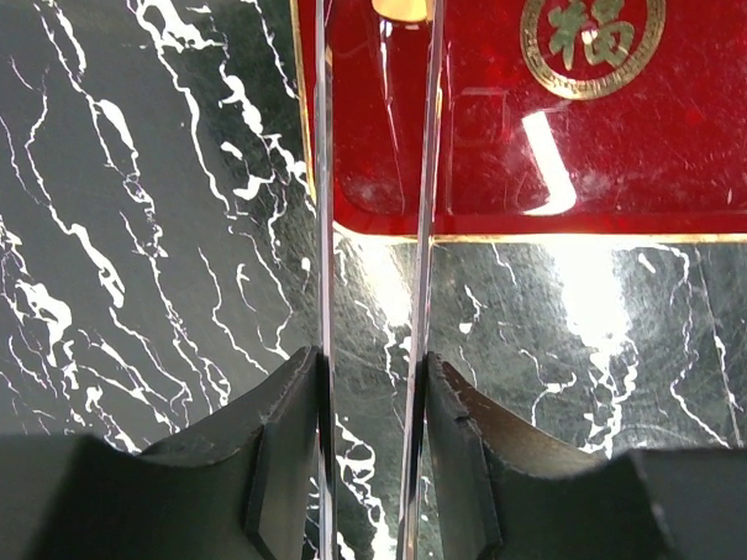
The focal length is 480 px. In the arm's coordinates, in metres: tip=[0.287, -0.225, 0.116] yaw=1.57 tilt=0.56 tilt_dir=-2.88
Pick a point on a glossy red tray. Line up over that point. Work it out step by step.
Glossy red tray: at (598, 116)
Going straight down, the gripper lands at: (409, 273)
Error right in the image ≈ 0.080 m
Error up in the image ≈ 0.076 m
Image right, in the arm's axes = (cos(yaw), sin(yaw)) = (cos(1.57), sin(1.57)) = (0.001, 1.000)
Image up, in the arm's axes = (-sin(yaw), cos(yaw)) = (-1.000, 0.001)
Move = error right · image right + error up · image up = 0.080 · (0.001, 1.000) + 0.076 · (-1.000, 0.001) = (-0.076, 0.080) m
Goal = tip + move = (0.287, -0.225) + (-0.076, 0.080) = (0.211, -0.145) m
Distance to move = √((-0.076)² + 0.080²) = 0.110 m
Already lined up (within 0.02 m)? 0.110 ≥ 0.02, so no
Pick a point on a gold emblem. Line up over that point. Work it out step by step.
Gold emblem: at (588, 37)
Going straight down, the gripper lands at: (409, 273)
Error right in the image ≈ 0.071 m
Error up in the image ≈ 0.107 m
Image right, in the arm's axes = (cos(yaw), sin(yaw)) = (cos(1.57), sin(1.57)) = (0.001, 1.000)
Image up, in the arm's axes = (-sin(yaw), cos(yaw)) = (-1.000, 0.001)
Move = error right · image right + error up · image up = 0.071 · (0.001, 1.000) + 0.107 · (-1.000, 0.001) = (-0.107, 0.071) m
Goal = tip + move = (0.287, -0.225) + (-0.107, 0.071) = (0.180, -0.154) m
Distance to move = √((-0.107)² + 0.071²) = 0.128 m
Already lined up (within 0.02 m)? 0.128 ≥ 0.02, so no
